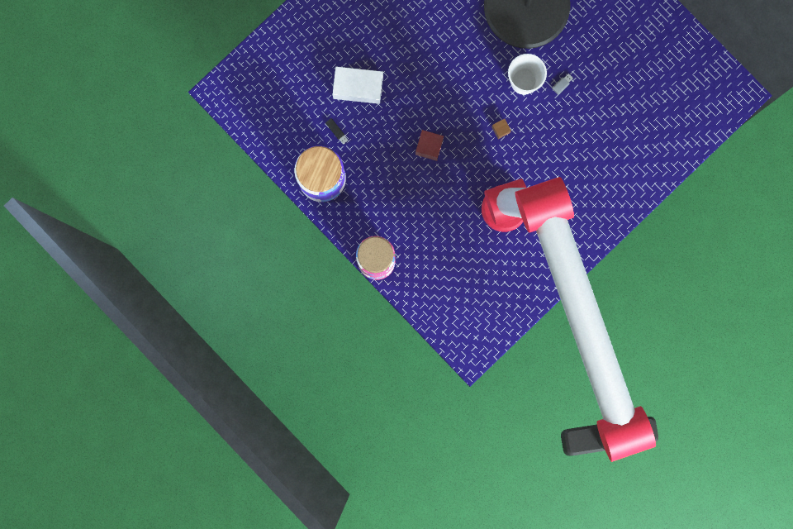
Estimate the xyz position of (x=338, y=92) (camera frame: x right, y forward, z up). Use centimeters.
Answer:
(-10.5, 283.0, 31.0)

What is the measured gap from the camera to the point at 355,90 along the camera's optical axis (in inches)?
111.42

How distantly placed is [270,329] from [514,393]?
1.873ft

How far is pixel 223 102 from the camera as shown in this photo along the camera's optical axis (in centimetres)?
287.2

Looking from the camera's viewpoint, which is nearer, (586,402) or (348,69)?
(348,69)

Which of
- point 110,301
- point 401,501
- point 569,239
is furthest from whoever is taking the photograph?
point 401,501

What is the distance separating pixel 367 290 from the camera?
3.561m

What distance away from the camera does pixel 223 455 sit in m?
3.533

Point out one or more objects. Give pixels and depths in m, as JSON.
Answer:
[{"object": "jar", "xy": [376, 257], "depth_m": 2.696}, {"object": "block", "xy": [358, 85], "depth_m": 2.831}]

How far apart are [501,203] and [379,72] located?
381 mm

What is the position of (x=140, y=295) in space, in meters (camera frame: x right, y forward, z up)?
(-0.509, 3.120, -0.062)

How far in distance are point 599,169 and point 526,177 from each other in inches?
5.27

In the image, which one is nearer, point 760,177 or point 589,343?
point 589,343

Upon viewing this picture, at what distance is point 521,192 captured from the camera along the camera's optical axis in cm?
226.6

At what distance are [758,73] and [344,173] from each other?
2.532ft

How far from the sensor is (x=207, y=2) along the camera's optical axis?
3613mm

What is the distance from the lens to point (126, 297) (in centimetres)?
284.6

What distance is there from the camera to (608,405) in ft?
7.500
